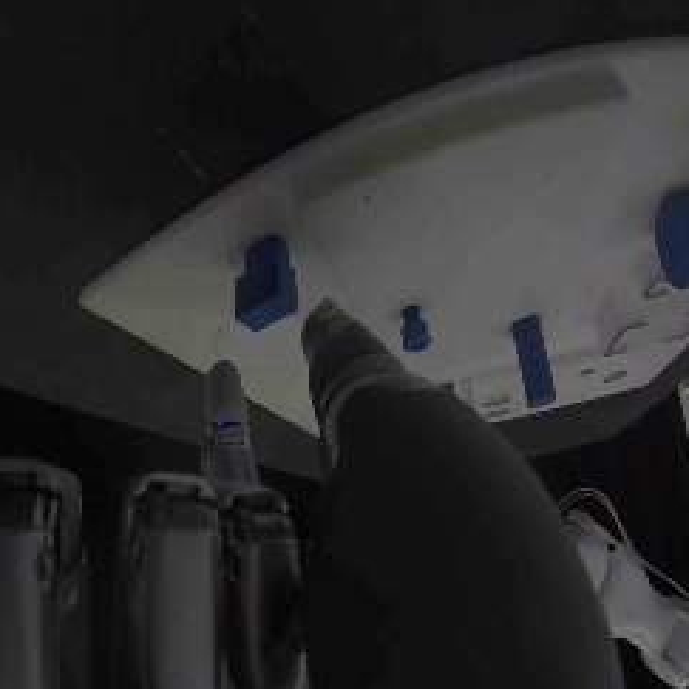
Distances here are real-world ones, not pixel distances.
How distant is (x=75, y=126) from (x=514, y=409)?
0.400 meters

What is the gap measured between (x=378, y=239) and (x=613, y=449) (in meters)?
1.541

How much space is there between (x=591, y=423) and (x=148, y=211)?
0.632 m

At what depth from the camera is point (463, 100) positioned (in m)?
0.110

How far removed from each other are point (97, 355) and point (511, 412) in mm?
378

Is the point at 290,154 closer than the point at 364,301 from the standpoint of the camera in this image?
Yes

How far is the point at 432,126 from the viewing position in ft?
0.366

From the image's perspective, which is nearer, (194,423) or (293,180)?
(293,180)

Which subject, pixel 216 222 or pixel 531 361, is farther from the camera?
pixel 531 361

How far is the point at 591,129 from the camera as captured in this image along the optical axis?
0.335 feet

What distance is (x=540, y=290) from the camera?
176mm

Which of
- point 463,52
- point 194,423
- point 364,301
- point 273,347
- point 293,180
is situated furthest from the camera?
point 194,423

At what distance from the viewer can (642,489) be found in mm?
1151

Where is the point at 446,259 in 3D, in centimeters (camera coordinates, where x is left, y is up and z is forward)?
(-4.1, 2.8, 15.1)

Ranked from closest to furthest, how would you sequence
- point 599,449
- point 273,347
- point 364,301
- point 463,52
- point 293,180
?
point 463,52, point 293,180, point 364,301, point 273,347, point 599,449

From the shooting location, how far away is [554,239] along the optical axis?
146 mm

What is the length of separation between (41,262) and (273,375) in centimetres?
15.3

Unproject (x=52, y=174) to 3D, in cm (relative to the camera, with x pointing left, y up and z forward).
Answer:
(10.0, 5.4, 10.7)

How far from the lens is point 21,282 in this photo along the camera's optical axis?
0.458ft

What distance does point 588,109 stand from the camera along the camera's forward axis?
0.320 ft

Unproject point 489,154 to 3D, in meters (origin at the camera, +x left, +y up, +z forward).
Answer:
(-0.044, 0.048, 0.110)

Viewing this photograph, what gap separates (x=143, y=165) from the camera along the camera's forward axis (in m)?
0.118
